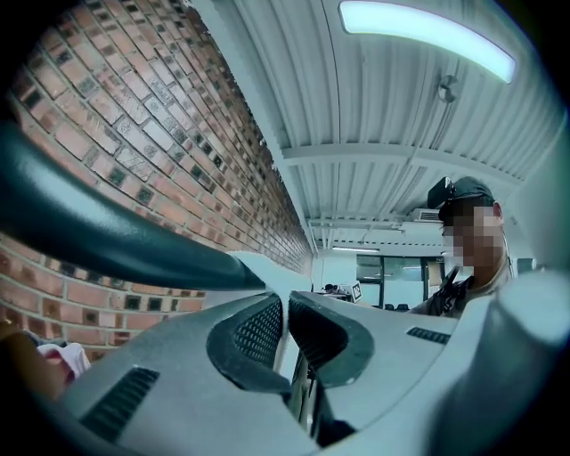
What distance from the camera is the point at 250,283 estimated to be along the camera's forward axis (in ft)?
0.330

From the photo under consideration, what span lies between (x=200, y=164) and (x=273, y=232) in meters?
0.829

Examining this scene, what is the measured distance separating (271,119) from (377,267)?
15.773ft

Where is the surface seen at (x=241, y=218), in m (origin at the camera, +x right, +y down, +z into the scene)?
(-0.233, -0.045, 0.747)

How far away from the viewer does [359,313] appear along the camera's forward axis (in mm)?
65

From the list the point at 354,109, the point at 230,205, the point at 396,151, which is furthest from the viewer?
the point at 396,151

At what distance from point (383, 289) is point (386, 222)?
2919mm

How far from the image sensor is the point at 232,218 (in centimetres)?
67.1

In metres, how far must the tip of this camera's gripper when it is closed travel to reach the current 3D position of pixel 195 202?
0.512

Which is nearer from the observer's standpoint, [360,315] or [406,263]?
[360,315]

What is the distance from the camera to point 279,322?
9.4 cm

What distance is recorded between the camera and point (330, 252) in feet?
13.181

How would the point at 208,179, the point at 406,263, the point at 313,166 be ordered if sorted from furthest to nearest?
1. the point at 406,263
2. the point at 313,166
3. the point at 208,179

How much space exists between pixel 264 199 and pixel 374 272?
448.9 centimetres

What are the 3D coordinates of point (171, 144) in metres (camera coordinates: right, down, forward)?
(-0.372, -0.275, 0.332)

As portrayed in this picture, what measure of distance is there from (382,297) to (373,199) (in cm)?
343.8

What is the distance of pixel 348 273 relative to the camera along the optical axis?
3680 mm

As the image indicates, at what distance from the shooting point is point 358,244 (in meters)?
3.829

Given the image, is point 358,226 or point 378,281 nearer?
point 358,226

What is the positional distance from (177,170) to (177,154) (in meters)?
0.057

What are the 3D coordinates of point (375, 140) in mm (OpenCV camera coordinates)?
(978, -915, 1116)

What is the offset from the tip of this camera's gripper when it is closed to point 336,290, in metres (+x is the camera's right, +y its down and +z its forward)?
(0.190, 0.186, 0.344)

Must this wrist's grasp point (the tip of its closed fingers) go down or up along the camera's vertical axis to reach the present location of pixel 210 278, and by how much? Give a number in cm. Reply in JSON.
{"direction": "up", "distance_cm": 2.7}

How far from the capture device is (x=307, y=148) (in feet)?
4.486

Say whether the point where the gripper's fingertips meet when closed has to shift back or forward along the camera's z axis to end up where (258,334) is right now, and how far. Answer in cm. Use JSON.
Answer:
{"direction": "back", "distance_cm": 3.6}

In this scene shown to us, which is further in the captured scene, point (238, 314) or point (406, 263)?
point (406, 263)

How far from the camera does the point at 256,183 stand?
0.867 m
